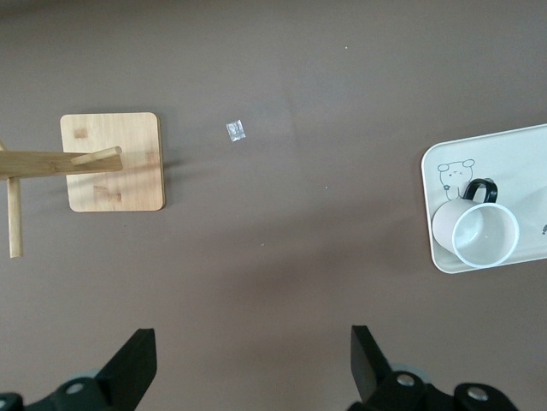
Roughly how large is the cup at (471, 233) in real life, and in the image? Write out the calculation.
Actual span ≈ 9.5 cm
Opposite edges: (450, 251), (504, 207)
Apparent span = sqrt((504 - 450)^2 + (251 - 207)^2) = 70 px
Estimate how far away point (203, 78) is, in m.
0.526
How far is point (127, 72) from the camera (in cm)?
52.8
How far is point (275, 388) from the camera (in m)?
0.603
